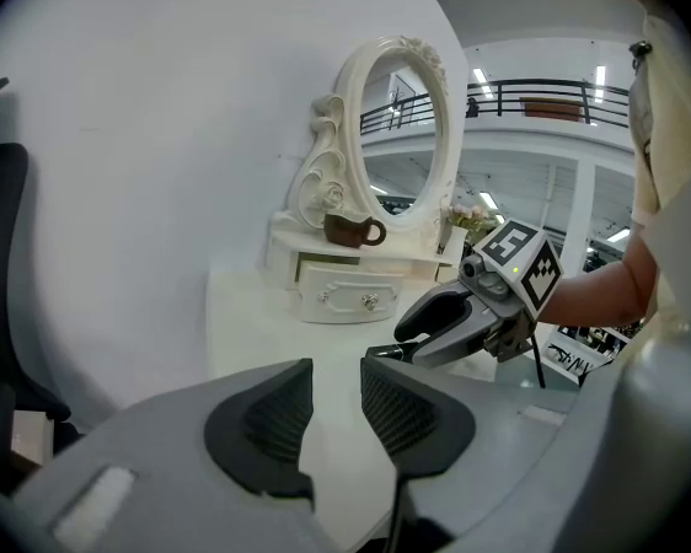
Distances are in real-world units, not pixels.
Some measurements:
Work out how far pixel (193, 352) is from pixel (353, 331). Answer: 42.7 centimeters
Depth to pixel (215, 187), please. Answer: 29.5 centimeters
Range to pixel (257, 392)? Answer: 6.1 centimeters
Which of pixel (321, 103) and pixel (483, 157) is the camera farther from? Answer: Pixel (483, 157)
